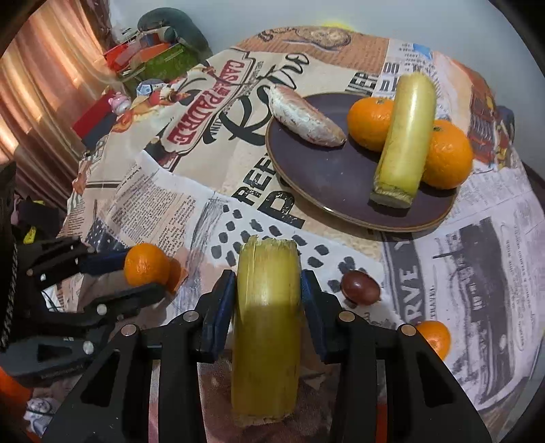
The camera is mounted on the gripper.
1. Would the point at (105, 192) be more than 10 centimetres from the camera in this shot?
yes
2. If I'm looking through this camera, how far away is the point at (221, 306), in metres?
0.085 metres
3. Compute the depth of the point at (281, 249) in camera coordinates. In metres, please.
0.114 metres
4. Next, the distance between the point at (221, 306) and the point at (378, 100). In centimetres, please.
20.2 centimetres
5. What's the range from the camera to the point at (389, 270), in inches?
5.0 inches
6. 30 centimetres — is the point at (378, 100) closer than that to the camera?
yes
